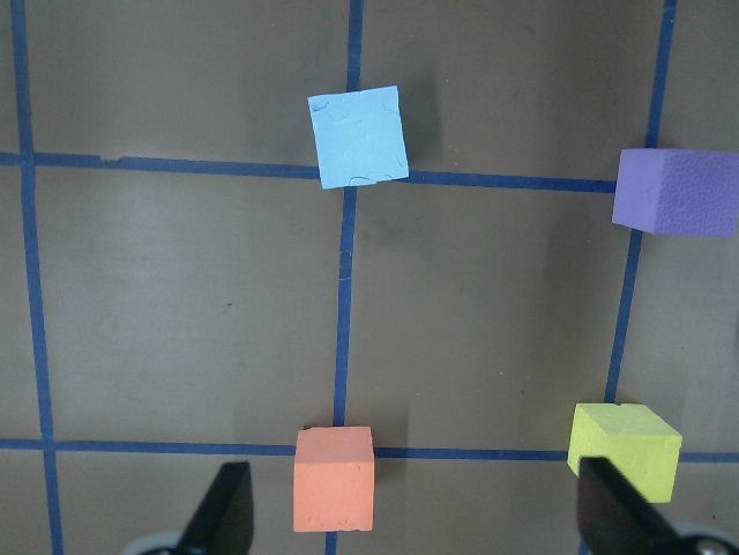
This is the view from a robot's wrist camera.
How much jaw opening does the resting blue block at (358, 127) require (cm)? 5.6 cm
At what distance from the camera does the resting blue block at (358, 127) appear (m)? 0.352 m
